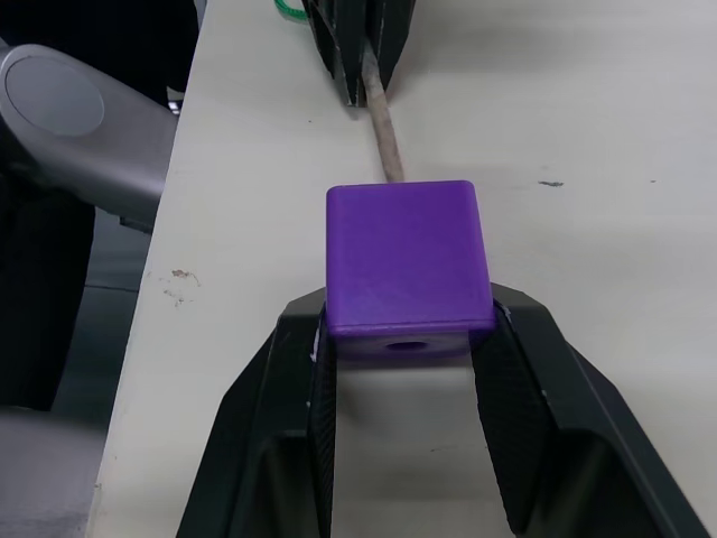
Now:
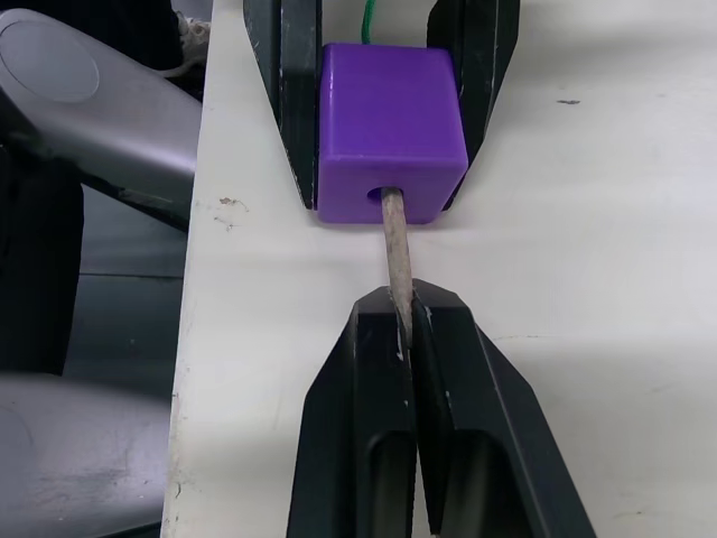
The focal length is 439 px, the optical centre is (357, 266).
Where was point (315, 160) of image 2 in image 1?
moved
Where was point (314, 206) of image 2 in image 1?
moved
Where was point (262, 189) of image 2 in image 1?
[218, 263]
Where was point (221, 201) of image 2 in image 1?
[173, 272]
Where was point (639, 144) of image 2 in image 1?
[623, 232]
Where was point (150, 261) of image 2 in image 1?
hidden
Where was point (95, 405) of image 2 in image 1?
[68, 443]
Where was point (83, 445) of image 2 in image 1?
[49, 486]
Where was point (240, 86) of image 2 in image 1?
[209, 150]
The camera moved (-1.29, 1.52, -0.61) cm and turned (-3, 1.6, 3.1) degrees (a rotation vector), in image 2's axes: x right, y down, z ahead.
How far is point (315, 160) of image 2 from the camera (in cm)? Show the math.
Match in image 1: it moved, so can't triangulate
Estimated depth ≈ 9.8 cm
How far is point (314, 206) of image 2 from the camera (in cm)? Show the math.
Match in image 1: it moved, so can't triangulate
Estimated depth ≈ 10.3 cm
